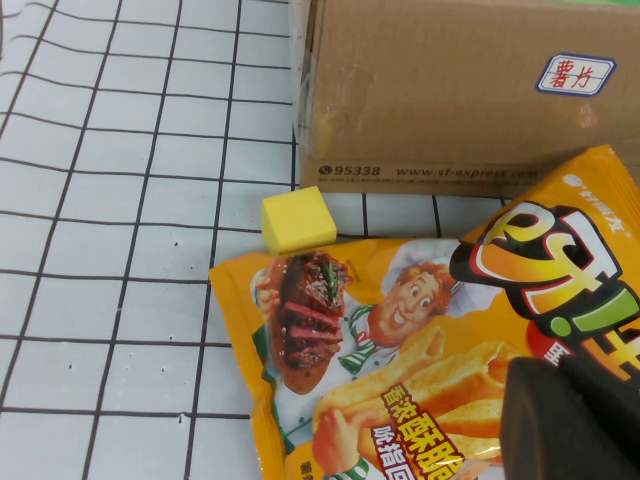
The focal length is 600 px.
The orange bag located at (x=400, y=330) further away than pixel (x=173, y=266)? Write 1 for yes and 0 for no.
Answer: 0
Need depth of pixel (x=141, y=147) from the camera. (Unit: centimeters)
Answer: 42.8cm
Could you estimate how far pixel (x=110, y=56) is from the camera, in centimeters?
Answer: 48.1cm
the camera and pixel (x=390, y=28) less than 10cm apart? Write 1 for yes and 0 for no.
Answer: 0
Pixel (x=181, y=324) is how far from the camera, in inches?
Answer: 13.8in
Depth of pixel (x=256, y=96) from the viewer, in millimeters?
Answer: 470mm
